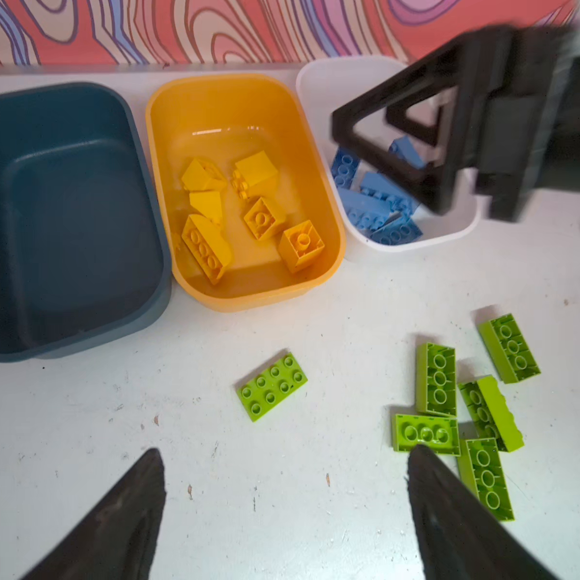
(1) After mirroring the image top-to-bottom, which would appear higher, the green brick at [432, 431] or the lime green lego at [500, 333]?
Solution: the green brick
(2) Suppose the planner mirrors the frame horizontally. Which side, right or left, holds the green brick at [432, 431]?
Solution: left
